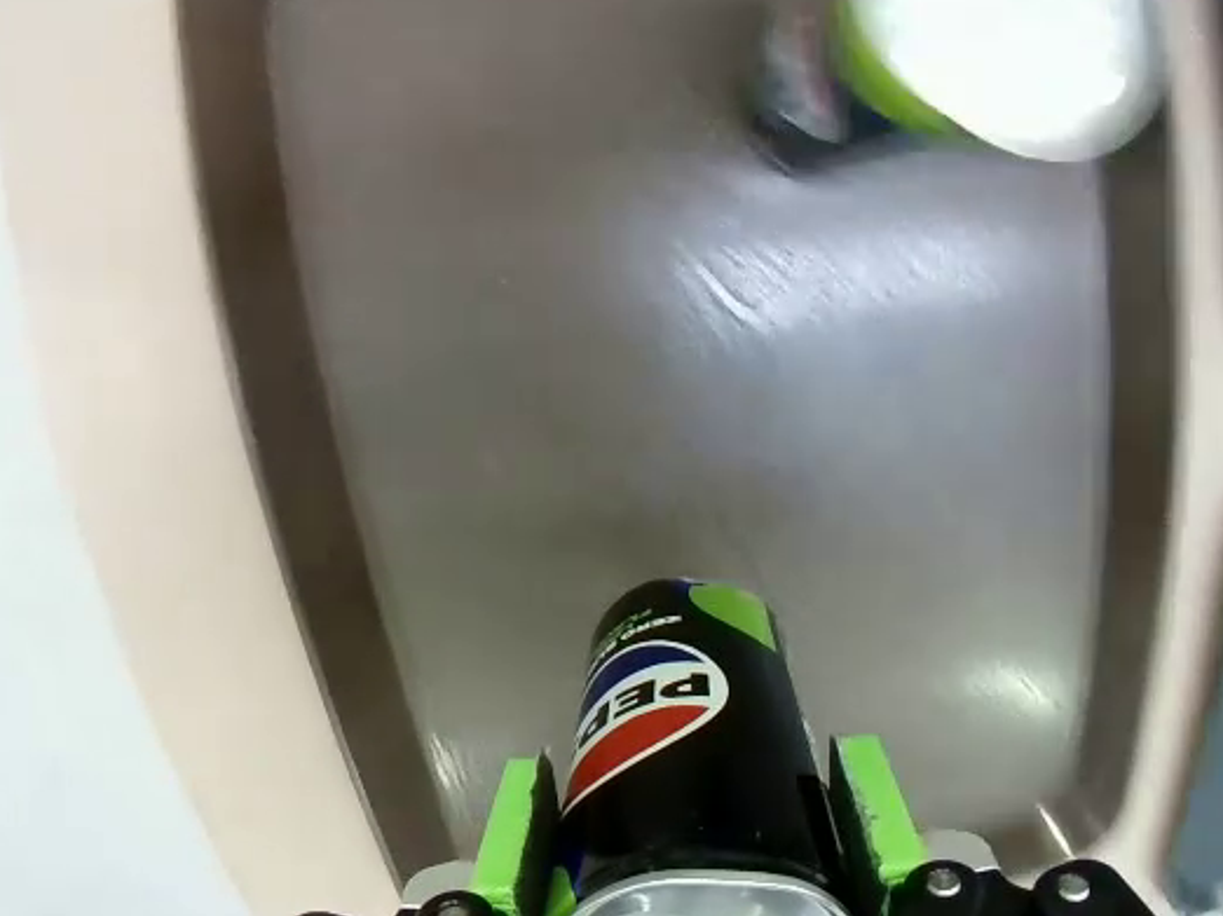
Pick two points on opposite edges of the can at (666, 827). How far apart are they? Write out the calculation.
Physical span ~ 4.3 cm
Endpoints: (561, 824), (833, 832)
Span in the image = sqrt((833 - 561)**2 + (832 - 824)**2) = 272 px
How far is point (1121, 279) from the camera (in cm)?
23.6
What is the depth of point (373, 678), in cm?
27.5
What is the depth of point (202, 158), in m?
0.199
